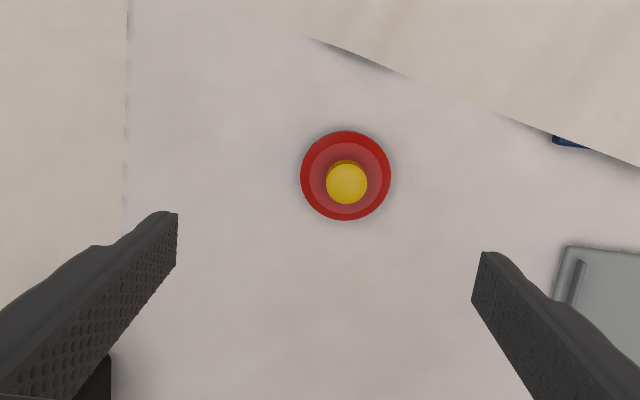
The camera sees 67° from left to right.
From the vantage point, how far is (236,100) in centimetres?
34.3

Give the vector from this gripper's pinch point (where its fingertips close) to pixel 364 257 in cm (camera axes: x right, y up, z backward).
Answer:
(3.1, -2.0, -16.5)

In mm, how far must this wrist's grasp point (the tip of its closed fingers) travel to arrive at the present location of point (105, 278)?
95

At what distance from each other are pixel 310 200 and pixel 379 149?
6.2 cm

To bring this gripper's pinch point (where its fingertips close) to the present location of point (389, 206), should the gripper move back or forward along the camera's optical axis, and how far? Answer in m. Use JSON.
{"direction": "forward", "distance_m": 0.154}

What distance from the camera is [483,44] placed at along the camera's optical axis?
1.085 feet

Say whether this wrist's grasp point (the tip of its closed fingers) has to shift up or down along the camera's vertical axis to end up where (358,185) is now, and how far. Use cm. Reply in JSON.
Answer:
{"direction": "up", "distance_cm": 3.5}

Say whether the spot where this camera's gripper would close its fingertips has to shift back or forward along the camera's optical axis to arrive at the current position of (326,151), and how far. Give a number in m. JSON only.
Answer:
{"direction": "forward", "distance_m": 0.131}

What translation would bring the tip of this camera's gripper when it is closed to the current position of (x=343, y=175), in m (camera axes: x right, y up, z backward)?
(0.013, 0.041, -0.116)

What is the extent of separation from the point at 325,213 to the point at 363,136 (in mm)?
63

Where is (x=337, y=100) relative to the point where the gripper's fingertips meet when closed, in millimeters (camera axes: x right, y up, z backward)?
(9, 96, -135)

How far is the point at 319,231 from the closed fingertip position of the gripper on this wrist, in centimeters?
16.0

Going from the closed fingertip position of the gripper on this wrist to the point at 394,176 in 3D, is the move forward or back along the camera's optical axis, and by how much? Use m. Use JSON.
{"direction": "forward", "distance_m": 0.149}

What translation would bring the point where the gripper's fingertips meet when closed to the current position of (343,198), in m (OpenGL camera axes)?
(0.013, 0.026, -0.120)

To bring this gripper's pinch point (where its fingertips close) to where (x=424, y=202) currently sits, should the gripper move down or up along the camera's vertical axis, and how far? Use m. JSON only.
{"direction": "up", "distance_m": 0.023}

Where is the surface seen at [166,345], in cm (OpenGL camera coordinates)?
(-12.6, -11.9, -39.4)

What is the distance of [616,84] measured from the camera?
32.0 centimetres

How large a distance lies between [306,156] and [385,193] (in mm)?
63

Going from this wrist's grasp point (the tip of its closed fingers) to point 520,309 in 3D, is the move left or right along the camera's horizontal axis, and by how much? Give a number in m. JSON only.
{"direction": "right", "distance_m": 0.065}

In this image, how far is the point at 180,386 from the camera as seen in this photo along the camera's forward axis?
404 mm
